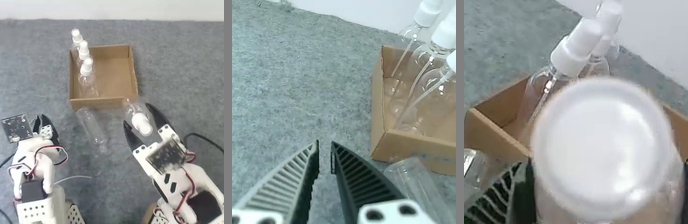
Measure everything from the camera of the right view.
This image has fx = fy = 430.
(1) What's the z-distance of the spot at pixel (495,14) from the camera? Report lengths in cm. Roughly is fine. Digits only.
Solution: 58
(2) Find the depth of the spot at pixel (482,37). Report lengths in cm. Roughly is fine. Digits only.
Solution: 54
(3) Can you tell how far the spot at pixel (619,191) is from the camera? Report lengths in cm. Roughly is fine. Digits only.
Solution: 11
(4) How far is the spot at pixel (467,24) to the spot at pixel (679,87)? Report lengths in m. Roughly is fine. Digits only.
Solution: 0.30
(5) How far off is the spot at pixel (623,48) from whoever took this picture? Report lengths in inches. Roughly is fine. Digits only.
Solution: 26
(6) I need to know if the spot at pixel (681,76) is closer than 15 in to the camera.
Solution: No.
